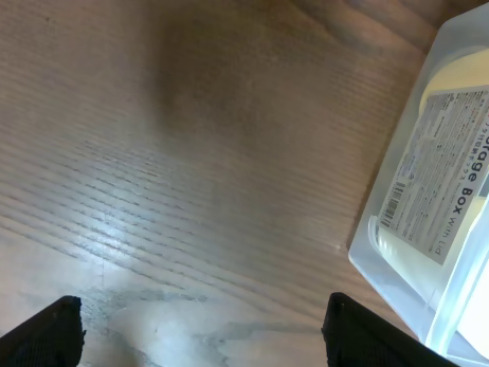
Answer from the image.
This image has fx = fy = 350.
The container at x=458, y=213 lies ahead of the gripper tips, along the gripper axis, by 5.4 cm.
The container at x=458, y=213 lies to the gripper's right.
